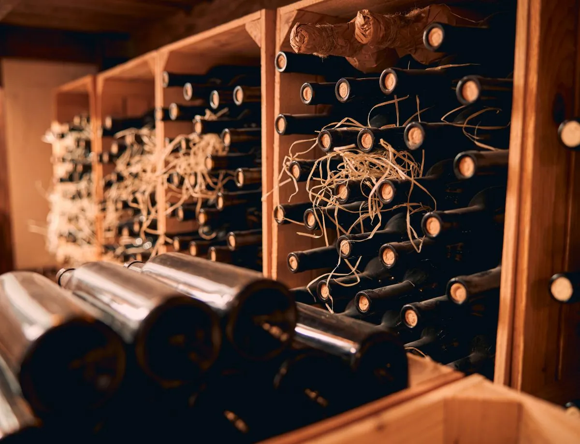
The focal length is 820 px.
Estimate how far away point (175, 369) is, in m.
0.760
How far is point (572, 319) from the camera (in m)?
0.972
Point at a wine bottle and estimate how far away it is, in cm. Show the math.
Position in the image: (233, 301)
Edges: (157, 255), (291, 337)
Span in pixels = sqrt((291 - 157)^2 + (337 - 255)^2) = 157 px
Actual span: about 15.5 cm
Distance = focal length * actual span / span in pixels = 820 * 15.5 / 157 = 81.0 cm
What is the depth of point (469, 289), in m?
0.933
